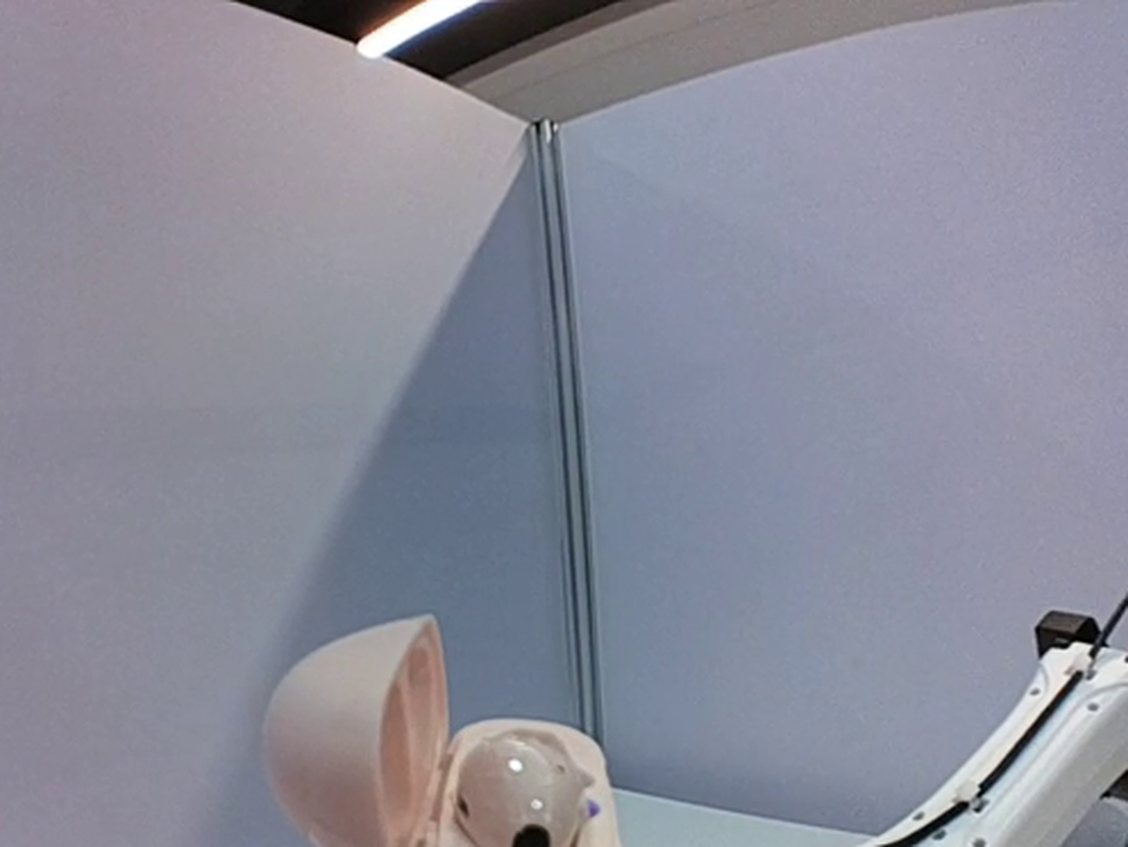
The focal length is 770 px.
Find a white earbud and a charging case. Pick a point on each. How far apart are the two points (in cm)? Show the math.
White earbud: pixel (520, 786), depth ≈ 7.0 cm
Charging case: pixel (364, 759), depth ≈ 7.4 cm
Difference across the image ≈ 1.6 cm
Depth difference = 7.4 − 7.0 = 0.4 cm
Straight-line distance = √(difference across the image² + depth difference²) = √(1.6² + 0.4²) = 1.6 cm
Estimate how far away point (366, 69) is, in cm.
77.2
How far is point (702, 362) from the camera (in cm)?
92.7
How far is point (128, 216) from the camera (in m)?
0.572
